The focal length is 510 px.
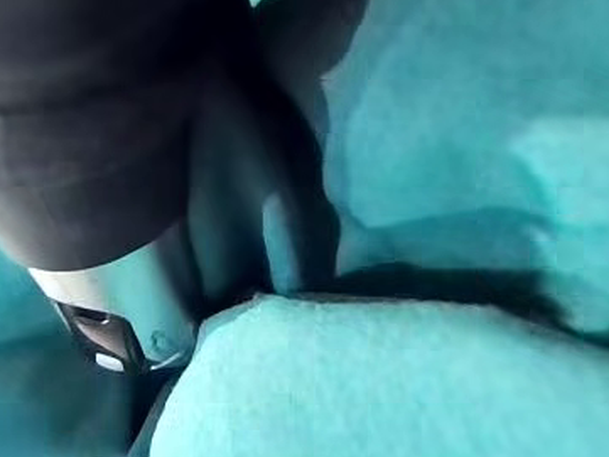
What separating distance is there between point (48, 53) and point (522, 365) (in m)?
0.053

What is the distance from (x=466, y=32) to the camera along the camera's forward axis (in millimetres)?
51

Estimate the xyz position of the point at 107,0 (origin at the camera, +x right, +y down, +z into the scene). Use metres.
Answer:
(-0.018, -0.021, 0.044)

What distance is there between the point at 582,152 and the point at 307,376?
0.122ft

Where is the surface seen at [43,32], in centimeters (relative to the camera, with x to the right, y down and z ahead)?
(-2.4, -1.8, 4.3)

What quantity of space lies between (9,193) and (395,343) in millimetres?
46

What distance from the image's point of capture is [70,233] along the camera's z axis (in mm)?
58

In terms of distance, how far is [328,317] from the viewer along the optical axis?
6.6 cm

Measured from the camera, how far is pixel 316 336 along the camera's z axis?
65 mm

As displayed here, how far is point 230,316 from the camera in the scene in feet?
0.247

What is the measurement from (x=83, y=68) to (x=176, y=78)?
0.010m

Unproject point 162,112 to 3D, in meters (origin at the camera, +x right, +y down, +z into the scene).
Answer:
(-0.016, -0.013, 0.055)

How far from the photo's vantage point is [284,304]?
2.84 inches

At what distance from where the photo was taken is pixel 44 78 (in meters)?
0.046

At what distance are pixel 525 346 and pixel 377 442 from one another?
1.7 centimetres

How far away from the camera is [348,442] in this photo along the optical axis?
57 mm

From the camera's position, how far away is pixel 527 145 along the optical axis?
0.168 feet
